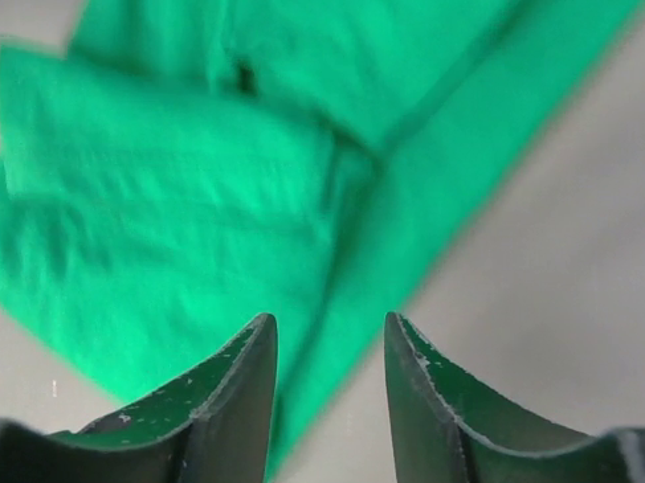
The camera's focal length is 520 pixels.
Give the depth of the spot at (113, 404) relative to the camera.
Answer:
26.4 cm
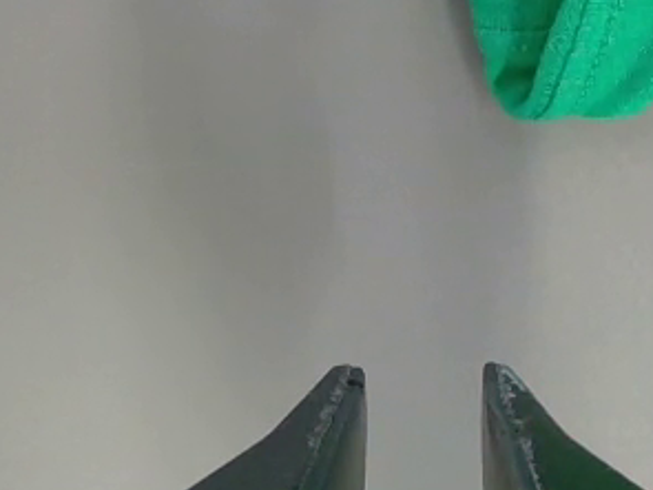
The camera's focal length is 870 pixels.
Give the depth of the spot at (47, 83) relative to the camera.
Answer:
21.3 cm
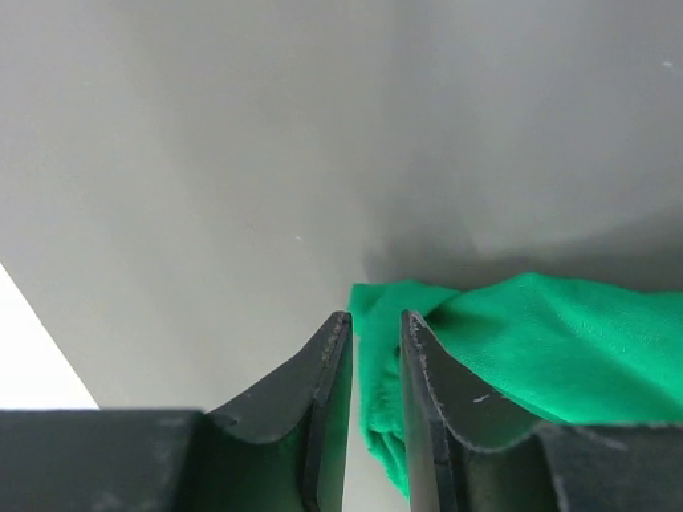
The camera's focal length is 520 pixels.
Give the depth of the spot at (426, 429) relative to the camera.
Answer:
6.8 cm
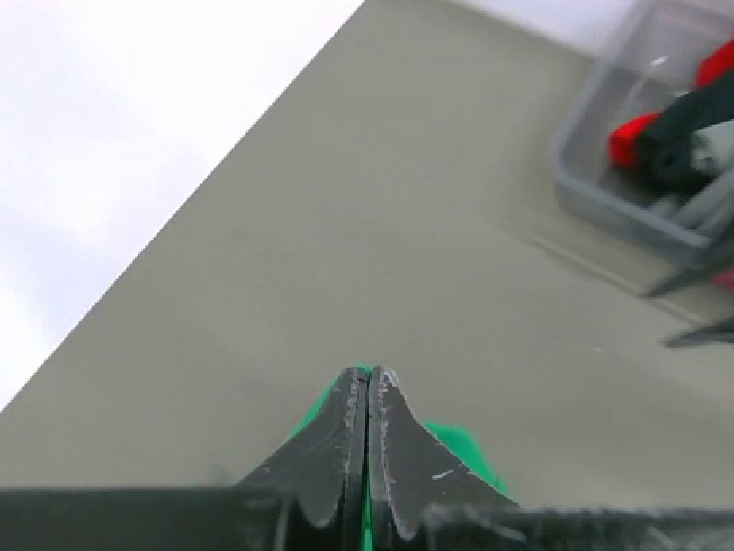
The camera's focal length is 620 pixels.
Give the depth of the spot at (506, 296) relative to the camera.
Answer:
62.8 cm
